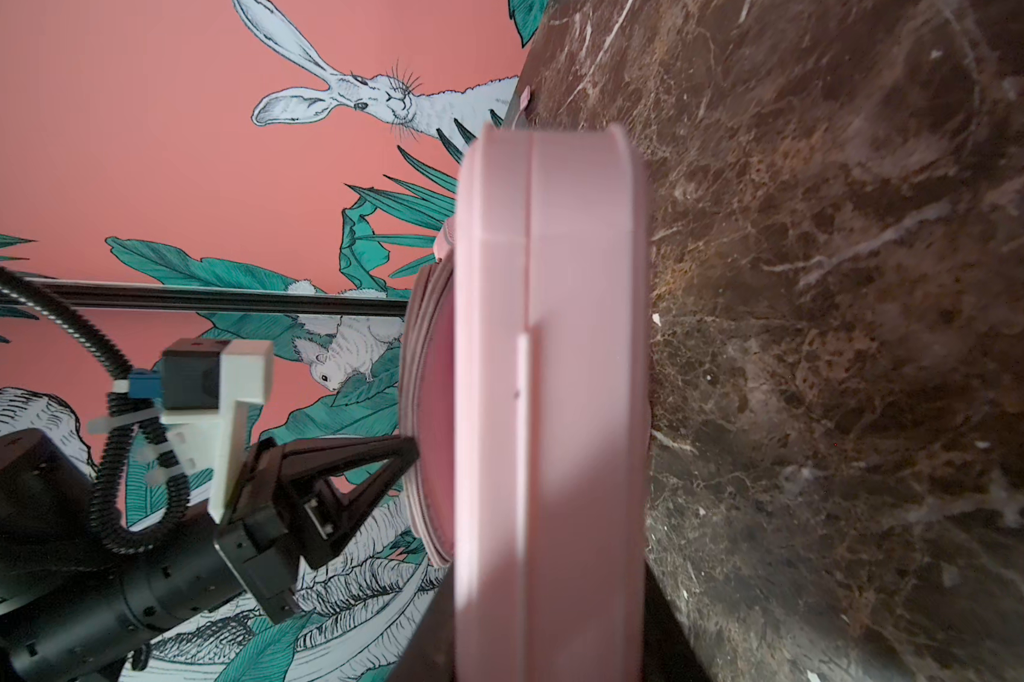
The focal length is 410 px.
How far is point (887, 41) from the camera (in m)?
0.132
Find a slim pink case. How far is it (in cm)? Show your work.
Location: (550, 281)
Endpoints: (455, 404), (647, 404)
Size in pixels = 647 - 455 = 192 px
Actual size ≈ 2.7 cm
Distance = focal length × actual size / size in pixels = 410 × 2.7 / 192 = 5.8 cm
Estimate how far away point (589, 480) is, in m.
0.055
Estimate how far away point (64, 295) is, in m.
0.729
